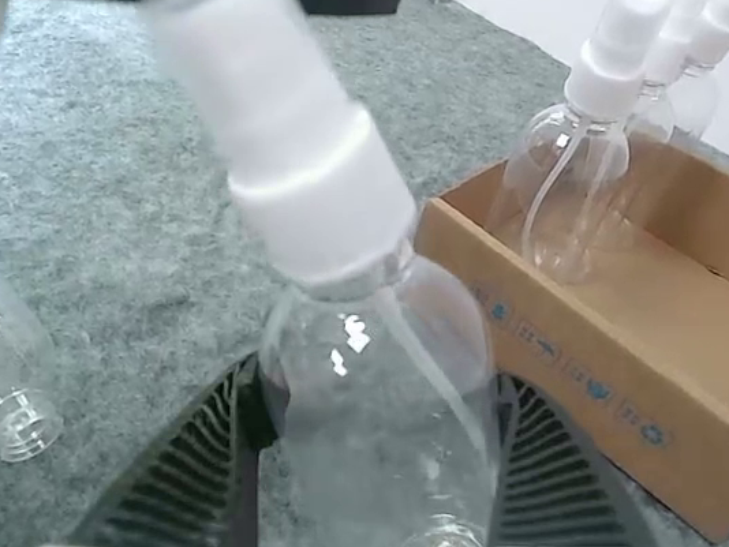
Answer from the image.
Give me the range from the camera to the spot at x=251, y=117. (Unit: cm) 7.9 centimeters
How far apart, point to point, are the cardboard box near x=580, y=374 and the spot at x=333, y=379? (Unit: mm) 164 millimeters
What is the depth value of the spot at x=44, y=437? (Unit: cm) 20.2 centimeters
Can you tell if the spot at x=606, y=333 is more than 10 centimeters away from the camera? Yes
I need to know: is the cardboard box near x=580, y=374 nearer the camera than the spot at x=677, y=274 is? Yes
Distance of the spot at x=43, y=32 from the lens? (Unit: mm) 373 millimeters
